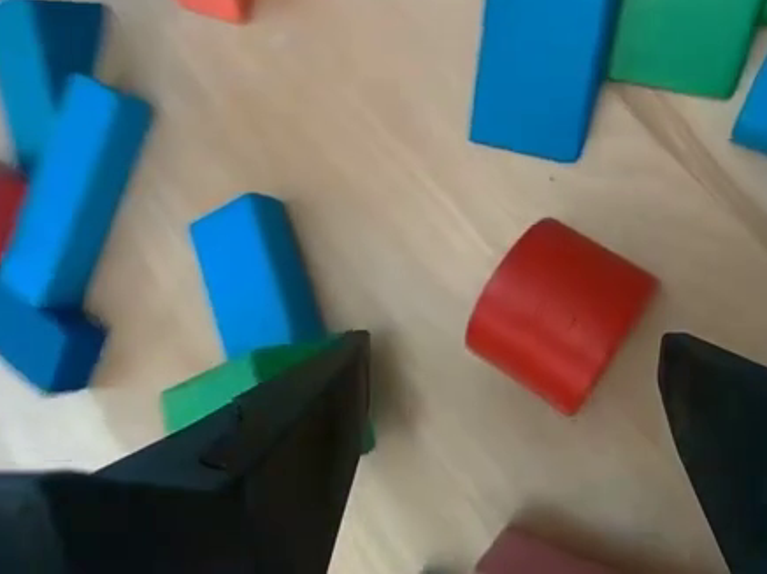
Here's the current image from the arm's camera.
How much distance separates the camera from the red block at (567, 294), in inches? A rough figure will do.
5 in

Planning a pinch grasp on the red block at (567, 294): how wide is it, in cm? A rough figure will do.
3 cm

